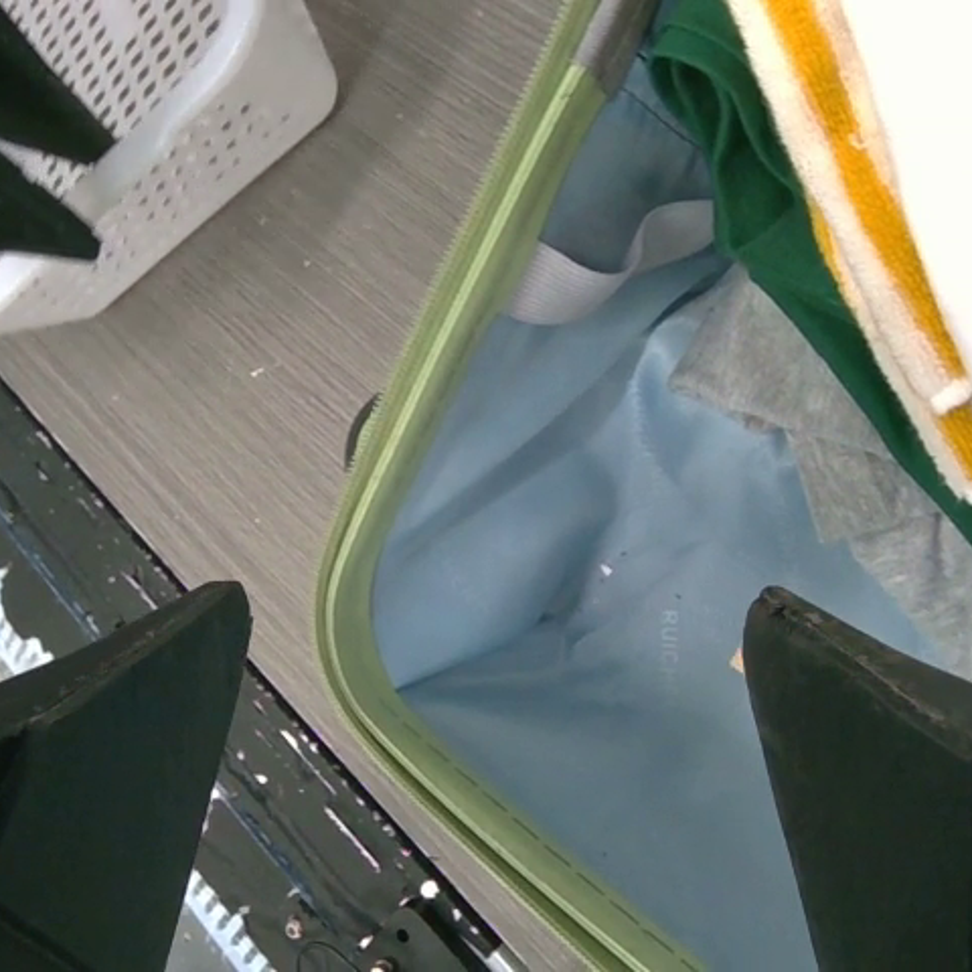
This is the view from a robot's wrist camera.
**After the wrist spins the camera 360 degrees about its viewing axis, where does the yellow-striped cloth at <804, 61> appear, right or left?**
right

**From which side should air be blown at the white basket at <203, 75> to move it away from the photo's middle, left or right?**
right

